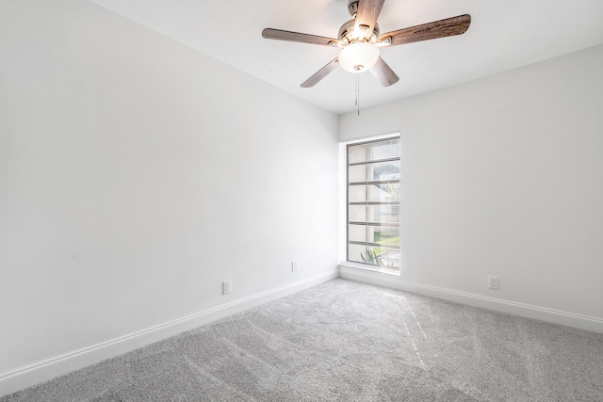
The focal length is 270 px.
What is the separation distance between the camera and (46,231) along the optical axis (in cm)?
170

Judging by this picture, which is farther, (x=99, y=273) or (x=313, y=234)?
(x=313, y=234)

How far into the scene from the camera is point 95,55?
1.89 metres

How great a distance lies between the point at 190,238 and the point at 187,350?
864mm

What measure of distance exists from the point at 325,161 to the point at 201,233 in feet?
6.79

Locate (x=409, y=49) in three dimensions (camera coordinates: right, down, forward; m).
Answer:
(0.93, -1.31, 2.38)

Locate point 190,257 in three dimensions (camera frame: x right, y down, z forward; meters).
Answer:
(-0.96, 0.49, 2.38)

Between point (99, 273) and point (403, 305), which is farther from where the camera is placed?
point (403, 305)

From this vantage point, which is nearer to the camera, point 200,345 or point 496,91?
point 200,345

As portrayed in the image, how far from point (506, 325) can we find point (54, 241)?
11.7 ft

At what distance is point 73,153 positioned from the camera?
70.7 inches

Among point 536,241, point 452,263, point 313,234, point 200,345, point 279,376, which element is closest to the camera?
point 279,376

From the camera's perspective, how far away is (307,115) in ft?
11.8

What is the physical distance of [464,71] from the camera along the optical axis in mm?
2764

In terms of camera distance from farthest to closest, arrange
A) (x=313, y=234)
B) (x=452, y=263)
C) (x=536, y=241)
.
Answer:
(x=313, y=234) > (x=452, y=263) > (x=536, y=241)

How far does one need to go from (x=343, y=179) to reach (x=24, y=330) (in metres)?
3.62

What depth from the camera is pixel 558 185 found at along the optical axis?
2.48 meters

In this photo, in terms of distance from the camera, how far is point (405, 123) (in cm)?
345

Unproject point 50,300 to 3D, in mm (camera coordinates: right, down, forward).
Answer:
(-1556, 619, 1703)

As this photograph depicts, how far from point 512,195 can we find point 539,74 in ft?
3.77

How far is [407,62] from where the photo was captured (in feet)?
8.50

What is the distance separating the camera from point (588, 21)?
79.9 inches

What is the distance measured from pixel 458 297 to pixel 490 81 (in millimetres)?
2319
